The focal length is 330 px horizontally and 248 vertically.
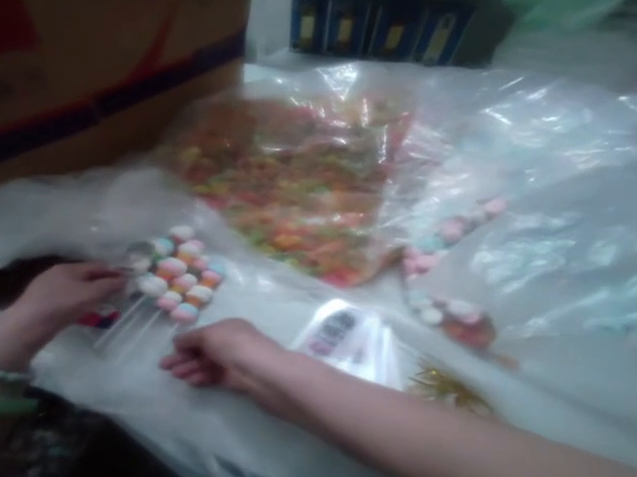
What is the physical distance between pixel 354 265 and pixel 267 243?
12.0 cm

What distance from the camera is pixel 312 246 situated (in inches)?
17.52

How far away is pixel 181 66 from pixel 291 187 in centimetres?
32.2

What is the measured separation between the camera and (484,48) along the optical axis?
3.471 ft

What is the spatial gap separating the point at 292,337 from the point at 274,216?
0.234m

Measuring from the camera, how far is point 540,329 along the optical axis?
0.206 metres

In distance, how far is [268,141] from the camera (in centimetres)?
56.6

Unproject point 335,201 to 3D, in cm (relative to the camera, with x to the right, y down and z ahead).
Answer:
(2.5, -7.8, 55.1)

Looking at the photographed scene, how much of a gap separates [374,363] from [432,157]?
0.388m

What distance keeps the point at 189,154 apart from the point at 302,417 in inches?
20.39

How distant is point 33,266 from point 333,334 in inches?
15.39

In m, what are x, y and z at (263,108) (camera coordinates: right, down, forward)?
(-0.095, -0.288, 0.561)

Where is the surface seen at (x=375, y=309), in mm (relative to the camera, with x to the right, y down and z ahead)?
(65, 111, 404)

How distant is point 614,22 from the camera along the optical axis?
2.779 feet

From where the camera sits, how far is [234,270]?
16.62 inches

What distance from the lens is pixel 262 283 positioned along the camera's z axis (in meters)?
0.414

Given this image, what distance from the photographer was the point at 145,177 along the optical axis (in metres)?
0.481

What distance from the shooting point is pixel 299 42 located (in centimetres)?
115.9
